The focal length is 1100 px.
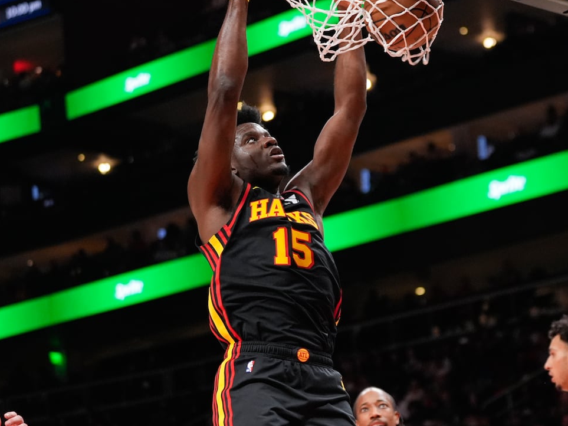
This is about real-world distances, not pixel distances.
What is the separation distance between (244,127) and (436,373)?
1343 centimetres

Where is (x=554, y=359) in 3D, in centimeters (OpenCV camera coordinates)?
(144, 78, 592)

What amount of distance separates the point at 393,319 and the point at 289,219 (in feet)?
50.3

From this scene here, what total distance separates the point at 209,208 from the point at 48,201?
22519 mm

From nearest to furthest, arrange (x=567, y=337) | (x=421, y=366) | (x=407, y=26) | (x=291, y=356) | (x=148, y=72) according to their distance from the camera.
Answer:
1. (x=291, y=356)
2. (x=407, y=26)
3. (x=567, y=337)
4. (x=421, y=366)
5. (x=148, y=72)

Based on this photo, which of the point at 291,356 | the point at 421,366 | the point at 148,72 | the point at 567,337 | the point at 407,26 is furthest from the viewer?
the point at 148,72

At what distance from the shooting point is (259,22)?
22.4 metres

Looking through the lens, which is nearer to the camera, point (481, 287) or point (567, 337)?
point (567, 337)

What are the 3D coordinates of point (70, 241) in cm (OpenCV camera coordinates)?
(-521, 70, 2674)

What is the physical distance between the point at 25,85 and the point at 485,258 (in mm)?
11598

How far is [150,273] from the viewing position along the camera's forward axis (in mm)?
23089

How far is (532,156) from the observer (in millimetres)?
19321

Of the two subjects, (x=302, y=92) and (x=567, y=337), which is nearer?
(x=567, y=337)

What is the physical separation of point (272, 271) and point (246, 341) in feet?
0.89

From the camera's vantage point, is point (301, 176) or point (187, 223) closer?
point (301, 176)

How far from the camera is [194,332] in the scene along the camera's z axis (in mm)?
28204

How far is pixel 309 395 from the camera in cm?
390

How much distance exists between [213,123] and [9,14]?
802 inches

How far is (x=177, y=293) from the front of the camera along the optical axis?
22779 mm

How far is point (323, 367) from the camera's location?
13.2 ft

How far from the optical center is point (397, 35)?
467 centimetres

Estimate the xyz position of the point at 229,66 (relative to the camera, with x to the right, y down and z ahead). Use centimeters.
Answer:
(-21, -55, 414)

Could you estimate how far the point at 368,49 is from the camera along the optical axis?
20.9 meters
